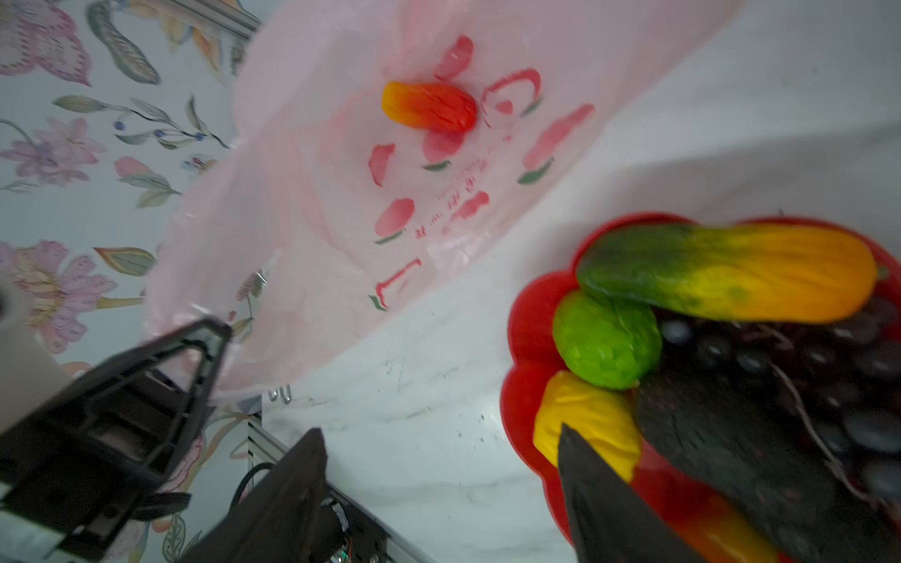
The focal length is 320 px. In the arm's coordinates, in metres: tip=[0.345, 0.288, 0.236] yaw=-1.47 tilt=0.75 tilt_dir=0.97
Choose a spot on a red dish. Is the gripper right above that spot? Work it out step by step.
Red dish: pixel (661, 485)
Going straight down, the gripper lands at: (571, 345)
Error right in the image ~ 0.054 m
Error up in the image ~ -0.107 m
Image right, in the arm's axes = (cos(yaw), sin(yaw)) = (cos(-1.47), sin(-1.47)) = (0.101, -0.995)
Image up, in the arm's axes = (-sin(yaw), cos(yaw)) = (0.995, 0.101)
Move = error right * image right + error up * image up = 0.054 * (0.101, -0.995) + (-0.107) * (0.995, 0.101) = (-0.101, -0.065) m
Goal = tip + move = (0.345, 0.288) + (-0.101, -0.065) = (0.244, 0.223) m
Length of the move = sqrt((-0.101)**2 + (-0.065)**2) = 0.120 m
Lined up (within 0.02 m)? 0.120 >= 0.02, so no
